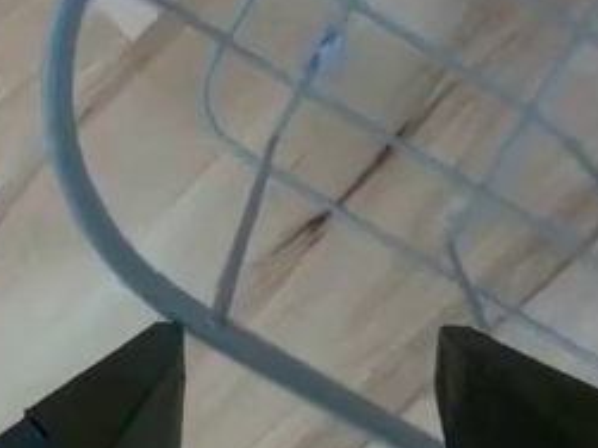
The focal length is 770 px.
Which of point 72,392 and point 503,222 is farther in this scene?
point 503,222

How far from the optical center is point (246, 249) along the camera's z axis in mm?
250

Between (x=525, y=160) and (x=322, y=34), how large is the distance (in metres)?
0.075

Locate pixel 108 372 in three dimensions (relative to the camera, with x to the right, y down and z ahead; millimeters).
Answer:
(-22, 17, 86)

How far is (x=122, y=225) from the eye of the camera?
0.808 feet

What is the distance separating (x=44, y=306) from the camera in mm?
250

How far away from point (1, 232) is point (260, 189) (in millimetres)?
86

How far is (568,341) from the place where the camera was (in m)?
0.261

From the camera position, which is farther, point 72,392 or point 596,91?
point 596,91

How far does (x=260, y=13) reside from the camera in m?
0.236

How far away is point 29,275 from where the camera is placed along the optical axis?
0.812 feet

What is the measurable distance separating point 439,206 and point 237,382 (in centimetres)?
8.9

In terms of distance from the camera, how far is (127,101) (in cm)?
23.9

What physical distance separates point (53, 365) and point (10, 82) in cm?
9.4

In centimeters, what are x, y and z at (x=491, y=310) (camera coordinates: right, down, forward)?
(6.3, 2.9, 25.9)

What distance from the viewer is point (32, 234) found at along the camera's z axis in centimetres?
24.5

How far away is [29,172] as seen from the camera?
241 millimetres

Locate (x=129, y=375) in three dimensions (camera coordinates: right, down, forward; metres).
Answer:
(-0.019, 0.017, 0.085)

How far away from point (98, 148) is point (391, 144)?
93 millimetres

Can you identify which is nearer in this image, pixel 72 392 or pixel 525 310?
pixel 72 392
